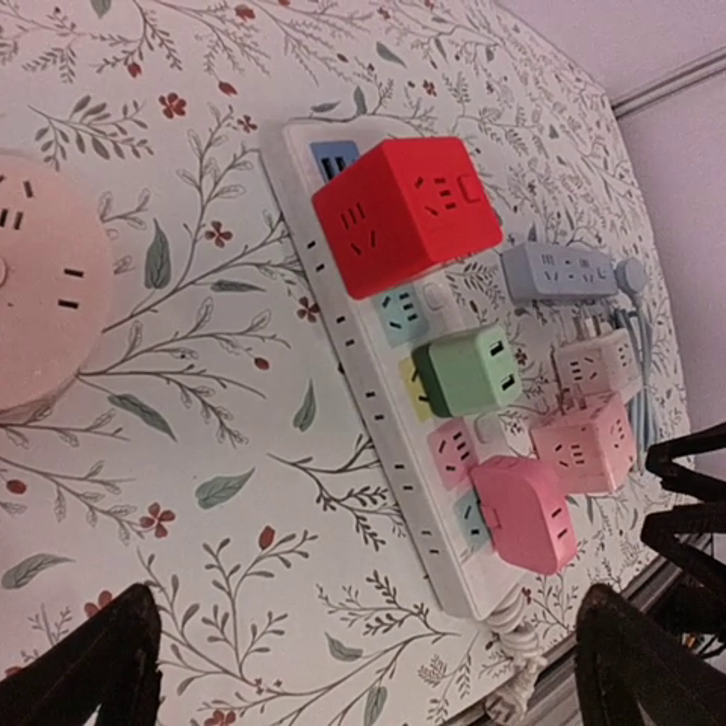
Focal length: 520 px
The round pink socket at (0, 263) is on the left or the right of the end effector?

Left.

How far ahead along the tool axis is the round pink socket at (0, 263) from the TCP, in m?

Around 0.090 meters.

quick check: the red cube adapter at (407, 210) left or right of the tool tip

Right.

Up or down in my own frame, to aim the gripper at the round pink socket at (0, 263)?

Up.

